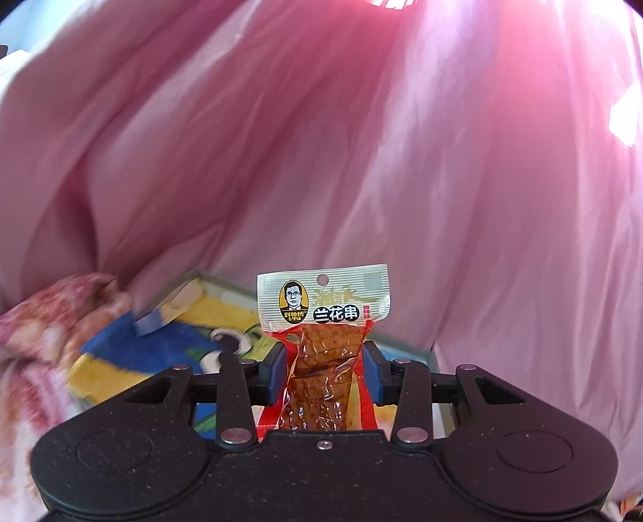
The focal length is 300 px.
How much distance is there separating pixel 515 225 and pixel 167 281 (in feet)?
1.609

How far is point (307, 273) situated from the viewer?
16.7cm

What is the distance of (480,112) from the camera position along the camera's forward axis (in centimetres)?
26.3

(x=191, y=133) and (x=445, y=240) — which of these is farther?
(x=445, y=240)

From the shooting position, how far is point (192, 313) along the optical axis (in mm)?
349

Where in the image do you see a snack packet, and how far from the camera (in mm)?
(323,317), 155 mm

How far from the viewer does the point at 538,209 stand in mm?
368

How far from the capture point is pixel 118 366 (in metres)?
0.221

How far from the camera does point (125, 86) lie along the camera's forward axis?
229mm

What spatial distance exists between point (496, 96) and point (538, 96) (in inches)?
6.41

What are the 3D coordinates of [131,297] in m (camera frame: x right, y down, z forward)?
(-0.234, 0.025, 0.309)

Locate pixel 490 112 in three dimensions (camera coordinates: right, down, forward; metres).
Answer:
(0.189, -0.188, 0.267)

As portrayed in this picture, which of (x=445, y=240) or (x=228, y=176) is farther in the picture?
(x=228, y=176)

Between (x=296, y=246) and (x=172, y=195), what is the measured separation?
175 mm

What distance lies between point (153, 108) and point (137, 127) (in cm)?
2.5

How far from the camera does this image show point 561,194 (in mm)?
357

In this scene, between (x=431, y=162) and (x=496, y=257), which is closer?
(x=431, y=162)

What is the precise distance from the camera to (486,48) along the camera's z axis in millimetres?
227
